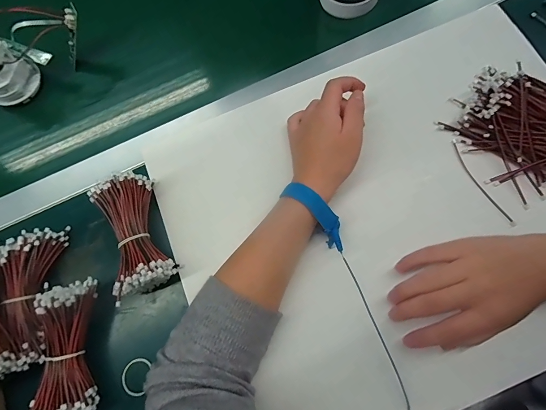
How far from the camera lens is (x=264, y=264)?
1.035ft

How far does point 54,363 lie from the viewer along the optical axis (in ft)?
0.960

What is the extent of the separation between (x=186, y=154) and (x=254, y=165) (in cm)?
9.4

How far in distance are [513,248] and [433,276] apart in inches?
2.83

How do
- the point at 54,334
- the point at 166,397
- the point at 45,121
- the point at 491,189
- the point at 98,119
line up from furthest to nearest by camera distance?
the point at 45,121, the point at 98,119, the point at 491,189, the point at 54,334, the point at 166,397

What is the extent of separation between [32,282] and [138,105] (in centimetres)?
23.9

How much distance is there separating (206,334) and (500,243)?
10.57 inches

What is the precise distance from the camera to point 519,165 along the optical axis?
1.094ft

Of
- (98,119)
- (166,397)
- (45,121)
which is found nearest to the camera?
(166,397)

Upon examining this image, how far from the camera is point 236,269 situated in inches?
12.12

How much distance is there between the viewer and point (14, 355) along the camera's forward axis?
0.290 m

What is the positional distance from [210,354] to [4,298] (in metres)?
0.226

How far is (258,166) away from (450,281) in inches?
10.60

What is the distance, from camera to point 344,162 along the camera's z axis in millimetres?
303

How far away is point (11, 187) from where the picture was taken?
1.193m

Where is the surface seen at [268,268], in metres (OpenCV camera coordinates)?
(-0.005, 0.063, 0.315)

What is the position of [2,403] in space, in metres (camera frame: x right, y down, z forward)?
(-0.267, 0.196, 0.309)

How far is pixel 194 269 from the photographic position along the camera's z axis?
0.342 meters

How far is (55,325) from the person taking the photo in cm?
29.6

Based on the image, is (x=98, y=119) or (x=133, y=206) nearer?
(x=133, y=206)

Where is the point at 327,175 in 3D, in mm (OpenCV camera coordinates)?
(53, -29, 309)

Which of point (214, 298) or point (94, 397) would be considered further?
point (94, 397)

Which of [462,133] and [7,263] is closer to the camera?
[7,263]
